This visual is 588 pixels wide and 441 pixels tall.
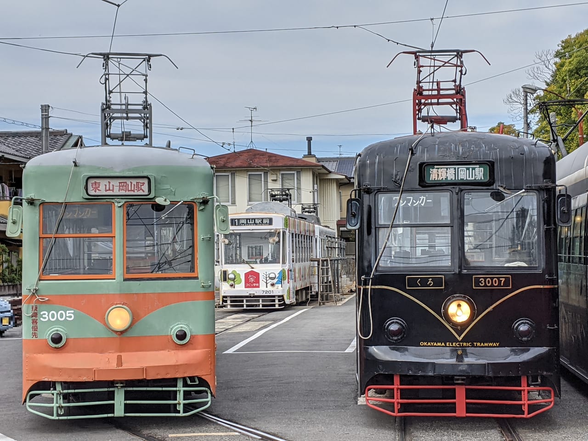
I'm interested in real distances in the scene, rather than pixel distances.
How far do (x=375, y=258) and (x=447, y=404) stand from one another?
2.43 m

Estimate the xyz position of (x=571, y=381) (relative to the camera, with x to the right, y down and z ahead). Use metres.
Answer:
(3.87, 2.24, 10.87)

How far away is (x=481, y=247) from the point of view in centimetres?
782

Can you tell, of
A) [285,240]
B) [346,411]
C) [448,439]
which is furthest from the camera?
[285,240]

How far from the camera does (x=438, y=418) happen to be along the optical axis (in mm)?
8477

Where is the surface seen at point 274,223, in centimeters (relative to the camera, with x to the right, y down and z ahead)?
(-61, 8, 2383)

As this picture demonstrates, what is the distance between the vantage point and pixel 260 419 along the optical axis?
8.51 m

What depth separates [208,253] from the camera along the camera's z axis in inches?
329

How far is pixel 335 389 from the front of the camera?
407 inches

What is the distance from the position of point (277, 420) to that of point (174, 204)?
8.50ft

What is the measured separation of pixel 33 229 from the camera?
8070 mm

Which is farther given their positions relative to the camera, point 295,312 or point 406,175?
point 295,312

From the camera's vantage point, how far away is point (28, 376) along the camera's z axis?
7.91 m

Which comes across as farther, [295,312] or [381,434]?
[295,312]

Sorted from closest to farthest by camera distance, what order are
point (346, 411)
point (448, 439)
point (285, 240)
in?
point (448, 439), point (346, 411), point (285, 240)

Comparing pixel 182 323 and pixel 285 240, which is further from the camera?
pixel 285 240

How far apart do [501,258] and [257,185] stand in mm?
38174

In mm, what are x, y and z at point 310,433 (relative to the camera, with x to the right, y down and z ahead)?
(168, 2136, 7805)

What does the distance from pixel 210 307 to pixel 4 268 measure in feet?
70.3

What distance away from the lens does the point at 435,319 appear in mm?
7801

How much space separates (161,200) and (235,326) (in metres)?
12.2

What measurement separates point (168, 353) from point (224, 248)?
52.9 feet

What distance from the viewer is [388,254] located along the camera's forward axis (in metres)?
7.93
